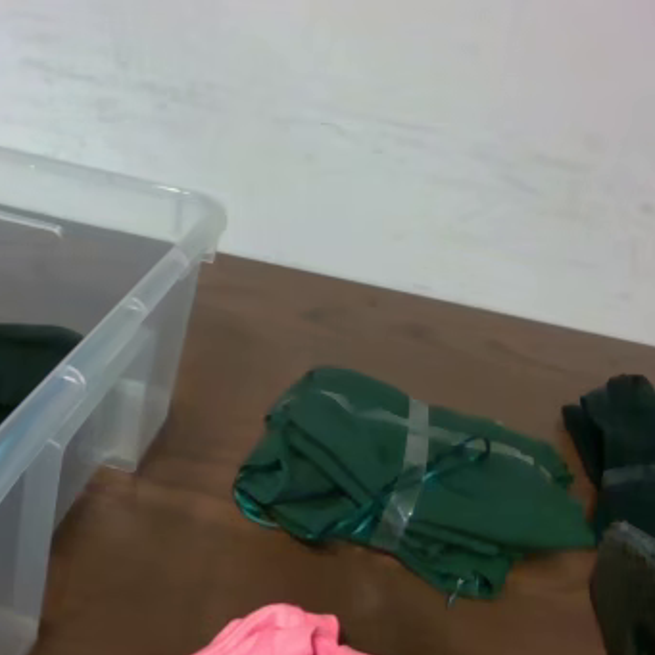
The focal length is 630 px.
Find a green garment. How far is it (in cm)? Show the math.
Pixel: (325, 473)
Edges: (265, 433), (577, 546)
Size in pixels = sqrt((577 - 265)^2 + (546 - 433)^2) = 332 px
Physical size: about 16.6 cm
Depth = focal length * physical size / size in pixels = 630 * 16.6 / 332 = 31.5 cm
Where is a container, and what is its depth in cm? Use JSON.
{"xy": [48, 241], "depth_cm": 36.4}
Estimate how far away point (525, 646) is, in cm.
29.5
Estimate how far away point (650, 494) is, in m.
0.363
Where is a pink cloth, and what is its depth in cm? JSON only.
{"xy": [275, 652], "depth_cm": 23.2}
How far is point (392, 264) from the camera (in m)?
0.611
